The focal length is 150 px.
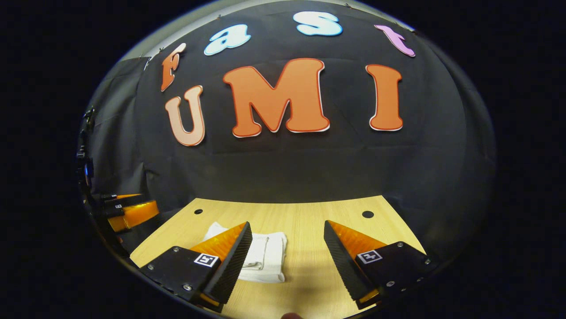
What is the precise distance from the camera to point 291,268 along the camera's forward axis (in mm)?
312

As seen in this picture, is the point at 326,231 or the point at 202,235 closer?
the point at 326,231

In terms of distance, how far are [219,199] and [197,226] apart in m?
0.261

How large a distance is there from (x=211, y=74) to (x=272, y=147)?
0.455m

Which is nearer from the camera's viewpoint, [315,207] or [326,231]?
[326,231]

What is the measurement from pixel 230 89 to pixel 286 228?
0.652 m

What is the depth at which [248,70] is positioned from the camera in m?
0.401

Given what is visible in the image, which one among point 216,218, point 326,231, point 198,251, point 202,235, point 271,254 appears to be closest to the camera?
point 198,251

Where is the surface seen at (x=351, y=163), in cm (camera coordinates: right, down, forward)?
(27.2, 0.1, 52.5)

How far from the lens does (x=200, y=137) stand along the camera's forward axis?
57.1 cm

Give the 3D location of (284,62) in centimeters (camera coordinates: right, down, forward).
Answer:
(0.4, -39.7, 37.6)

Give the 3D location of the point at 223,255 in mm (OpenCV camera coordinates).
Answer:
(-46, 79, 78)

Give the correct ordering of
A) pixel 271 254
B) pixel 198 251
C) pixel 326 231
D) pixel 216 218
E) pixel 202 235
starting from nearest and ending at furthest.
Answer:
pixel 198 251
pixel 326 231
pixel 271 254
pixel 202 235
pixel 216 218

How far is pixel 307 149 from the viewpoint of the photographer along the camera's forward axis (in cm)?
52.7

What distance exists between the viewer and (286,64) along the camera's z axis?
14.91 inches

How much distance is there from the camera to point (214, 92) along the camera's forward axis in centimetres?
46.1

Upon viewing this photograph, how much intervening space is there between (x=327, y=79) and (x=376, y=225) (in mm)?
630

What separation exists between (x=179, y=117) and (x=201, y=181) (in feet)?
1.410

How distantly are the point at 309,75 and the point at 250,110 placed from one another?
25.5cm

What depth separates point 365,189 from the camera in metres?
0.575

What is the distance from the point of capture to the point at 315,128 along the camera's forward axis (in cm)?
47.9

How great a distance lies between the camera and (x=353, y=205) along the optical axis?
1.853ft

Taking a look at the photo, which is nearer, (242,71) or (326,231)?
(326,231)
